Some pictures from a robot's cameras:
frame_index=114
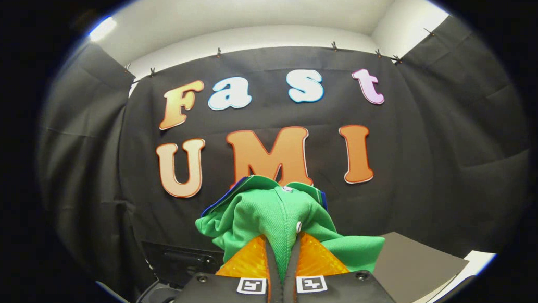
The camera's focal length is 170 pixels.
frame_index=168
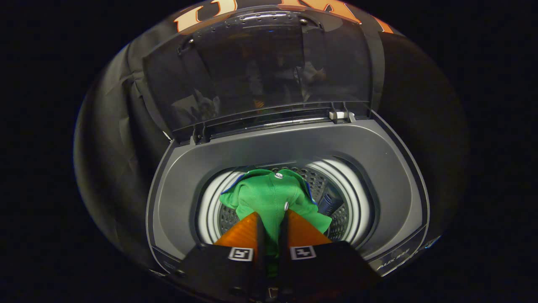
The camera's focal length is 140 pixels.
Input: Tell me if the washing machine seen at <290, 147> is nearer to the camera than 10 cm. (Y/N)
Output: N
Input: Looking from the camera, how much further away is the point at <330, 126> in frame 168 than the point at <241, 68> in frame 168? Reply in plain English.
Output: About 4.1 cm.
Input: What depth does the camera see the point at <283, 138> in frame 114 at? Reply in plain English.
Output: The point at <283, 138> in frame 114 sits about 77.6 cm away.
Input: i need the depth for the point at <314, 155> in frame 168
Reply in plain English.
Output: 24.1 cm, roughly.
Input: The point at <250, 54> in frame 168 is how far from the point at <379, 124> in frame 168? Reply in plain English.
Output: My estimate is 22.9 cm.
